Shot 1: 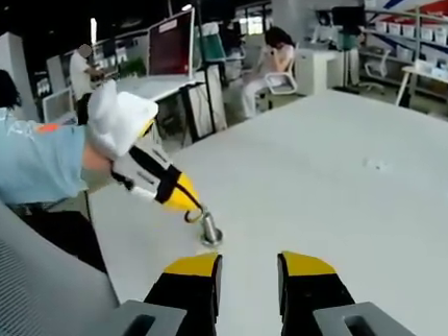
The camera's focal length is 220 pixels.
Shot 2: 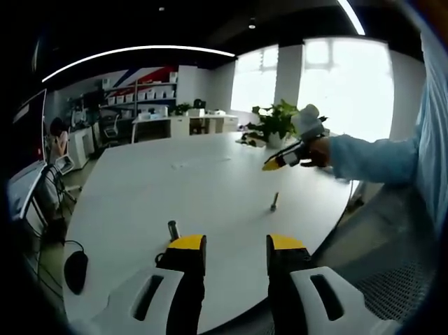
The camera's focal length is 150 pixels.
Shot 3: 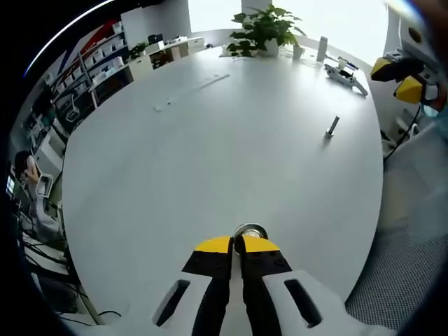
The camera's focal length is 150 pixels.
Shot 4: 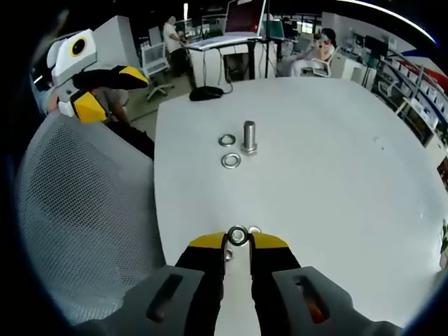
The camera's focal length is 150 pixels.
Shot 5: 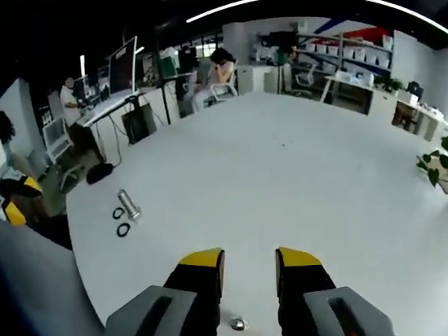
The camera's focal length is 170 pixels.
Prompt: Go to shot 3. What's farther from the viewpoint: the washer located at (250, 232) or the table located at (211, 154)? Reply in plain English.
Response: The table sits farther back.

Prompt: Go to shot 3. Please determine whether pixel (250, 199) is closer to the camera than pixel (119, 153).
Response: yes

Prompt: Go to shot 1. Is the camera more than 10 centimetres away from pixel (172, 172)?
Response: yes

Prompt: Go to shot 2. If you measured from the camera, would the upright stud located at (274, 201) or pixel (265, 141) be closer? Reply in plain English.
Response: The upright stud located at (274, 201).

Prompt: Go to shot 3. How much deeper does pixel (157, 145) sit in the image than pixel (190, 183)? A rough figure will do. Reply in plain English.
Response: Roughly 5 centimetres farther from the camera.

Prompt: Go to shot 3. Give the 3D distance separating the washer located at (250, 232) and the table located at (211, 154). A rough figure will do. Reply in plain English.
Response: I get 17 centimetres.

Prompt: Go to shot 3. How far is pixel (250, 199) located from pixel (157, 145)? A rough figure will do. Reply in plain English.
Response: 22 centimetres or so.

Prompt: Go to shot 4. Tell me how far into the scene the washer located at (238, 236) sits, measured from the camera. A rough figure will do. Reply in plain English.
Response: Estimated at 12 centimetres.

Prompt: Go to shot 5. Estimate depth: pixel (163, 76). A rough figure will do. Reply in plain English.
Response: That's 168 centimetres.

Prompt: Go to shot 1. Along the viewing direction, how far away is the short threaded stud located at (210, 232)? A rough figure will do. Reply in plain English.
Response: 34 centimetres or so.

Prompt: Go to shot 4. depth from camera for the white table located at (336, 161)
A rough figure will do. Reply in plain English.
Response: About 26 centimetres from the camera.

